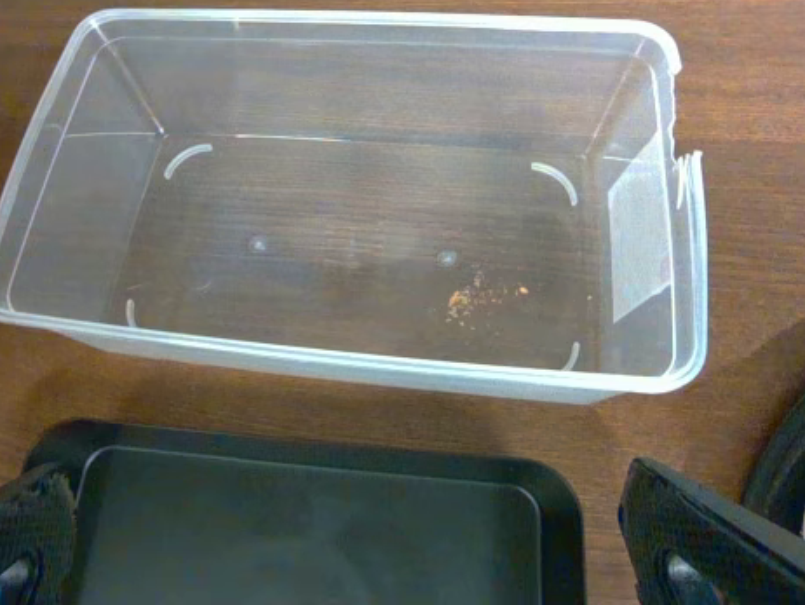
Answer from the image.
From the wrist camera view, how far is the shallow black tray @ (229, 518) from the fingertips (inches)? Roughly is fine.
About 9 in.
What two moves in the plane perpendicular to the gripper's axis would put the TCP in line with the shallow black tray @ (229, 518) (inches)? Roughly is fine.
3 in to the left, 7 in down.
